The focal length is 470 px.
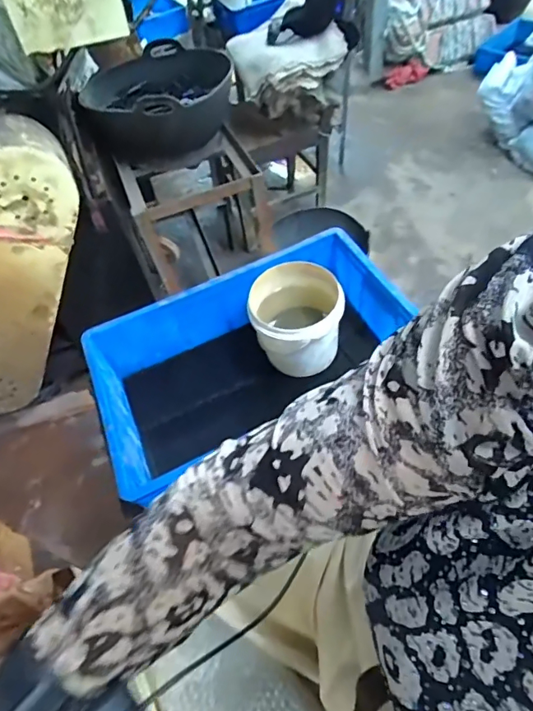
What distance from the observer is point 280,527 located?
10.30 inches

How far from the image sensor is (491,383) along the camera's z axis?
18.1 centimetres

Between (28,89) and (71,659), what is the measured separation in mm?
1168

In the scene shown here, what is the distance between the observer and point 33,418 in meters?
1.679

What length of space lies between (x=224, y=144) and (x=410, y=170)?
1330 millimetres

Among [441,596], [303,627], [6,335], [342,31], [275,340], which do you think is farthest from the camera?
[342,31]

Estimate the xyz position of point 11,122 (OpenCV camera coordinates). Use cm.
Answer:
(-53.9, -49.2, 98.9)

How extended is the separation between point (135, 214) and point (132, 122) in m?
0.285

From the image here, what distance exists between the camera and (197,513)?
284 millimetres

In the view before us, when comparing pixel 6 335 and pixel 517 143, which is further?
pixel 517 143

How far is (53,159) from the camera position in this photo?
1012mm

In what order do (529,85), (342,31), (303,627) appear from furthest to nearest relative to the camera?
1. (529,85)
2. (342,31)
3. (303,627)

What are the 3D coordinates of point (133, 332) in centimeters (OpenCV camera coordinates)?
(-24.6, -4.3, 87.0)

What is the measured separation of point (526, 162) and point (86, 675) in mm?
2777

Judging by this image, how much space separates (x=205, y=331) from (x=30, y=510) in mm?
974

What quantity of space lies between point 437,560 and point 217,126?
1590mm

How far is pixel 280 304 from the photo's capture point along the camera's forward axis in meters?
0.914

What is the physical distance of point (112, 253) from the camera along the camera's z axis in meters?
1.347

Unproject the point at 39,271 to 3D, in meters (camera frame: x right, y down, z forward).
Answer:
(-0.571, -0.211, 1.183)

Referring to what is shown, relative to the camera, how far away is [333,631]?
578 mm

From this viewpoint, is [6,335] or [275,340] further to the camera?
[6,335]

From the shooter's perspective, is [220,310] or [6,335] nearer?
[220,310]

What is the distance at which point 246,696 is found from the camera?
54.1 centimetres
